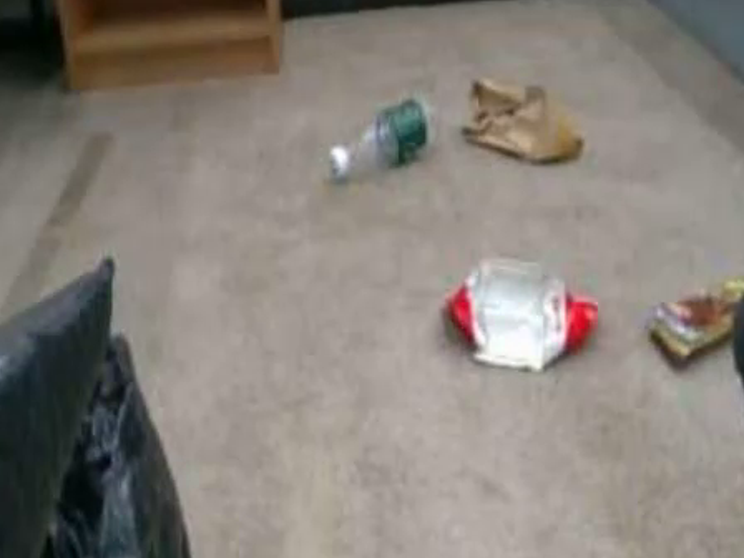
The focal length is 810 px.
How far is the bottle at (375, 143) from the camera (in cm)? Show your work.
Physical size: about 15.6 cm
Edge pixels: (329, 162), (430, 122)
Apparent size = sqrt((430 - 329)^2 + (162 - 122)^2) = 109 px
Distance from the camera = focal length * physical size / apparent size = 810 * 15.6 / 109 = 115.9 cm
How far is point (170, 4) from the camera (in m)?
1.67
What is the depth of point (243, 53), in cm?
153.4
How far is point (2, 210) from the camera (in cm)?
115.1
